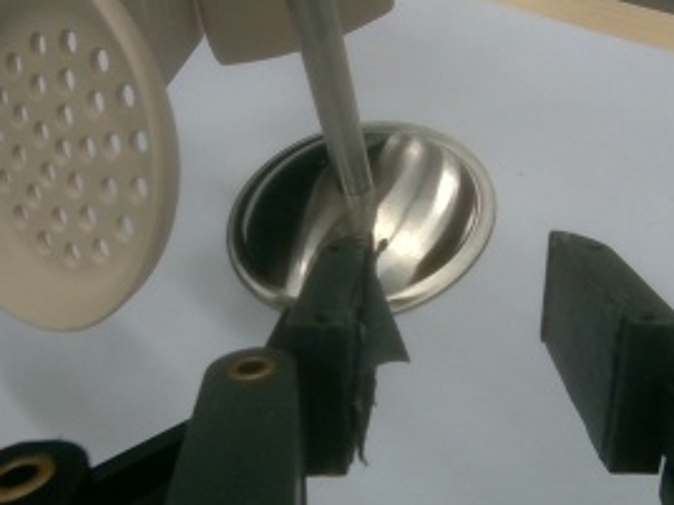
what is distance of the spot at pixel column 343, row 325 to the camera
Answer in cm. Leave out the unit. 7.4
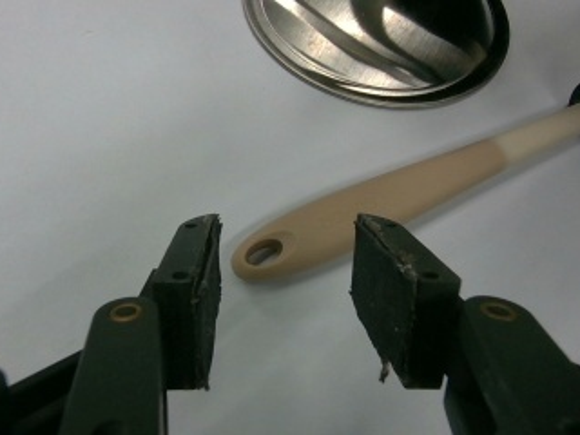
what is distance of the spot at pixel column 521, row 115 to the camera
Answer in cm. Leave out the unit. 20.9
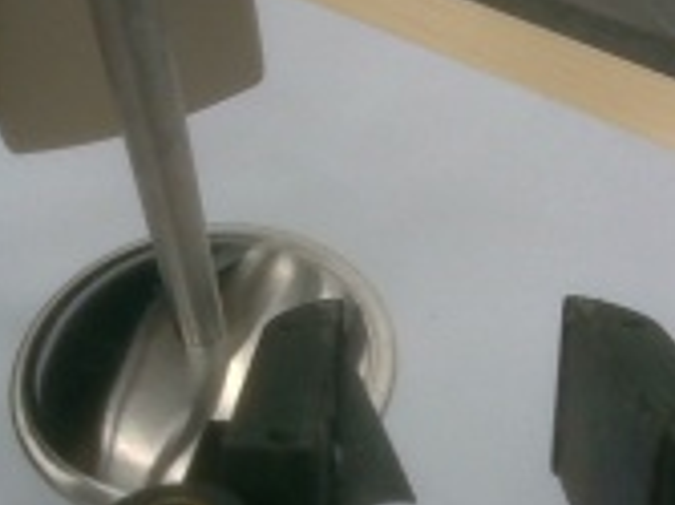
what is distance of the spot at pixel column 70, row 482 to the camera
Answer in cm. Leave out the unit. 31.1
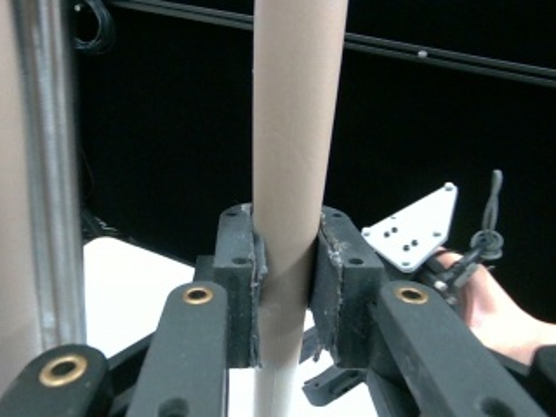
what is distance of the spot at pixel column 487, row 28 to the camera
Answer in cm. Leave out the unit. 95.9
